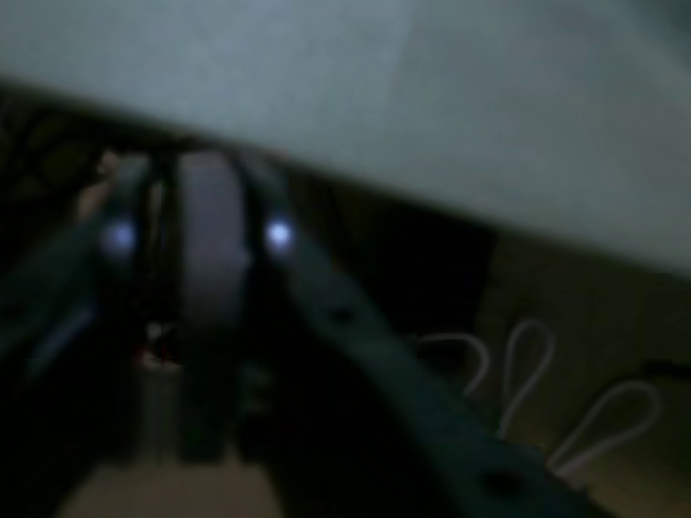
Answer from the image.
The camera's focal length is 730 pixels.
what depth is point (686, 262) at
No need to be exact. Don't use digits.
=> twenty-three centimetres
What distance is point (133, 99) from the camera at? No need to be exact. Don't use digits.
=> twenty centimetres
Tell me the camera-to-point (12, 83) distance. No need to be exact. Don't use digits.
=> twenty centimetres
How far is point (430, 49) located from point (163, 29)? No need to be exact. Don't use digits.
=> eight centimetres
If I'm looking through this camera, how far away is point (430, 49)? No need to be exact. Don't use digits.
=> twenty-two centimetres
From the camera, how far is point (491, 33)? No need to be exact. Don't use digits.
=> twenty-two centimetres
